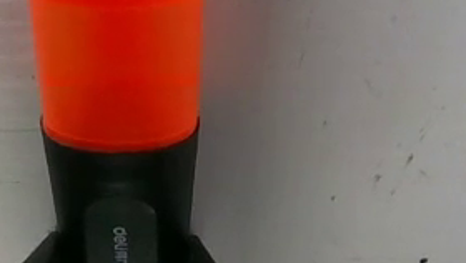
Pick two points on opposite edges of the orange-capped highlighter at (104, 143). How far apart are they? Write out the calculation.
True size ≈ 2.7 cm
Endpoints: (45, 143), (195, 143)
Apparent size = 195 - 45 = 150 px
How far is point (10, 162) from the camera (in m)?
0.13
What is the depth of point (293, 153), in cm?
13.0
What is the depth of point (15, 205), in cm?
14.1
